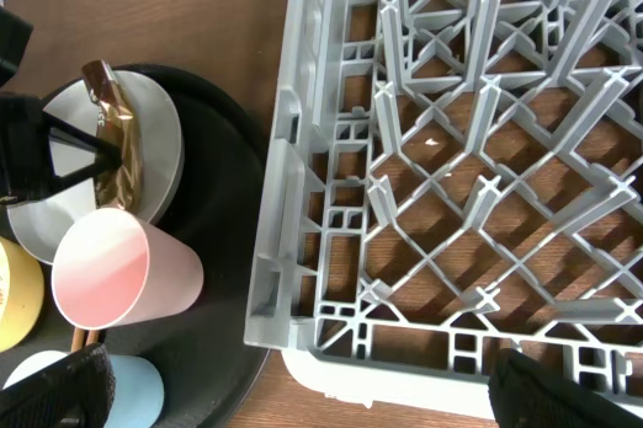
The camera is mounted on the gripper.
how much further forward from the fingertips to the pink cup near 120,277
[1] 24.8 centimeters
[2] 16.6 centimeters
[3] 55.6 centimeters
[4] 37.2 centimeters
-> [2] 16.6 centimeters
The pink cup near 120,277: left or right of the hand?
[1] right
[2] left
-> [2] left
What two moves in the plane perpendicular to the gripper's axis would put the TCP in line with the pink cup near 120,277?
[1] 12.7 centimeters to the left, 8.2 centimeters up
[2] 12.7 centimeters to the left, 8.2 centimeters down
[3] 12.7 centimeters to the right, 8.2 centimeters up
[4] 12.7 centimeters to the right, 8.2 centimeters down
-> [2] 12.7 centimeters to the left, 8.2 centimeters down
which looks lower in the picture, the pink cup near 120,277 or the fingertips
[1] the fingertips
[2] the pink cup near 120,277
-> [1] the fingertips
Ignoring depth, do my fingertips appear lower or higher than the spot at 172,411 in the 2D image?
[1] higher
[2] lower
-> [1] higher
